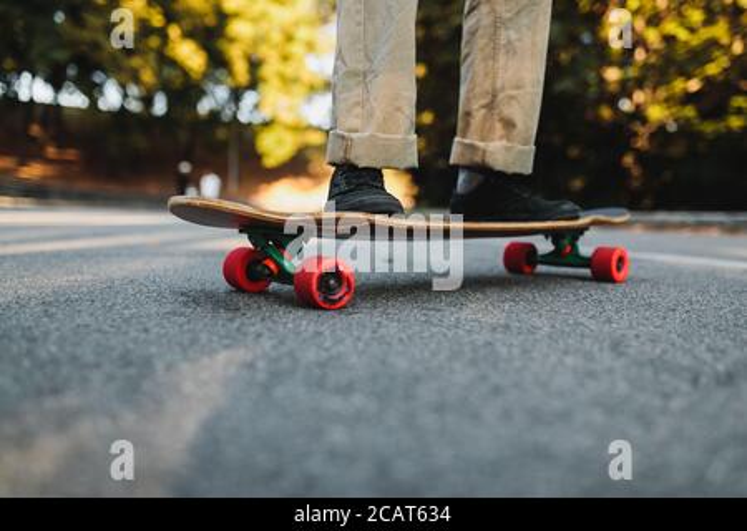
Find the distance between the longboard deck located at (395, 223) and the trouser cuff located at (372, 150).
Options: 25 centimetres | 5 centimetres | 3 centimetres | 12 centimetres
12 centimetres
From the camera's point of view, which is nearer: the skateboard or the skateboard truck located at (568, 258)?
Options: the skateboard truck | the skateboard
the skateboard
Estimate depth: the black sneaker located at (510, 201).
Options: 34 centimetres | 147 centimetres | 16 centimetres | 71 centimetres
147 centimetres
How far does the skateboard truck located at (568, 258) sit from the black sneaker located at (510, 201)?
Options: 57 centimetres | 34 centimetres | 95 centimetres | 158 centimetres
34 centimetres
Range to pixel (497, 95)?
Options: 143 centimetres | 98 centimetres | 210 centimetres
143 centimetres
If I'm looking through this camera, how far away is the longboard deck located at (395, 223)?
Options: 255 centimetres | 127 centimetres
127 centimetres
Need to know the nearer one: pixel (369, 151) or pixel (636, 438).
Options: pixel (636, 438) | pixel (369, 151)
pixel (636, 438)
